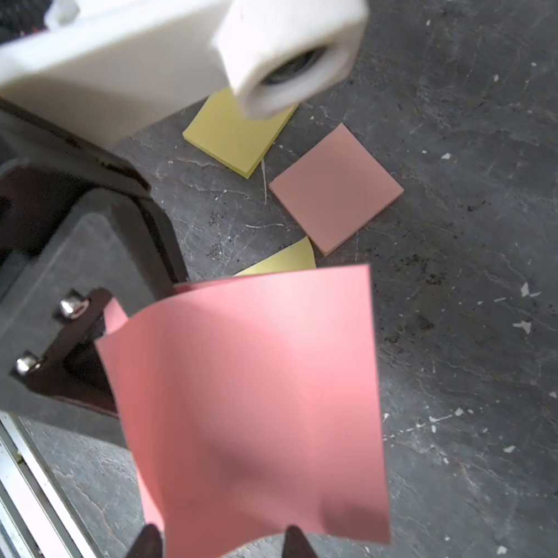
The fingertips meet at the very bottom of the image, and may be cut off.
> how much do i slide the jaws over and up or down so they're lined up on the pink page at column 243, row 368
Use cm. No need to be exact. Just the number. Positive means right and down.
+0, -4
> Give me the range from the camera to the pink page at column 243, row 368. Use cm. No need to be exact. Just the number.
10
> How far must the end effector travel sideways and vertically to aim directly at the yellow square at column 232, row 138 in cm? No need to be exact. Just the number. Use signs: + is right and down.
+0, -8
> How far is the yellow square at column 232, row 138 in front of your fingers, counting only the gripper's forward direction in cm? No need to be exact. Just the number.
30
